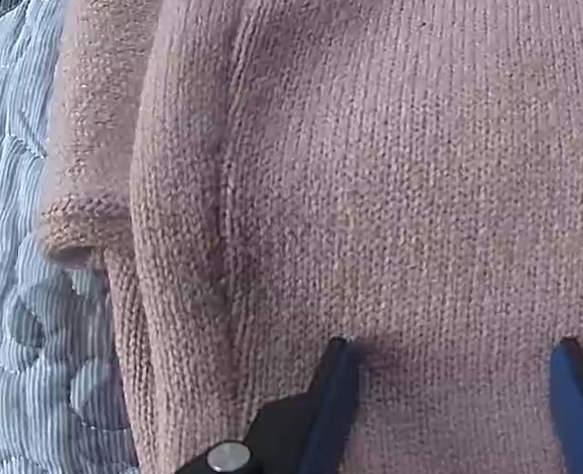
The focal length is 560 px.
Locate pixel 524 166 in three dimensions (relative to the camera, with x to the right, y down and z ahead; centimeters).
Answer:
(5.3, -1.6, 11.8)

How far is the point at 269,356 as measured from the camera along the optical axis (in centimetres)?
11.9

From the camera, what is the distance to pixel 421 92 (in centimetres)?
12.8

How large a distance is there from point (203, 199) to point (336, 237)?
3.1cm

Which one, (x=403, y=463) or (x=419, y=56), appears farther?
(x=419, y=56)

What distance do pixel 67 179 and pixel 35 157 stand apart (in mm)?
44

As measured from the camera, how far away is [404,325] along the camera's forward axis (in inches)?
4.59

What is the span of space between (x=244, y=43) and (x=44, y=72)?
0.283ft

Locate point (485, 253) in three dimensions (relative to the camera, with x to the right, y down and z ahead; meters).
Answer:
(0.042, 0.004, 0.116)

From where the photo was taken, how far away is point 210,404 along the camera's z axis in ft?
0.377

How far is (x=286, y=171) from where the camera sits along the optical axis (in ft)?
0.416

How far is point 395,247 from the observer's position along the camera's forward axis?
0.119 meters

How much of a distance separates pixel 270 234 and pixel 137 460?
6.8 cm

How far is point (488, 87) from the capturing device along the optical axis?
0.413 feet

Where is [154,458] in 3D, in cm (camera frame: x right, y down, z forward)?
(-3.5, 5.1, 12.3)

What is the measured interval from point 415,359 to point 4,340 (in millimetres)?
115

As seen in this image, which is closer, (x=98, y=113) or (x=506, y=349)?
(x=506, y=349)

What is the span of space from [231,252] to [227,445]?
4.7cm

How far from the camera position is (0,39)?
0.617ft

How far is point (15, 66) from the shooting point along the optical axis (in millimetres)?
179

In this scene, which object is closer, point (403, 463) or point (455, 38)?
point (403, 463)
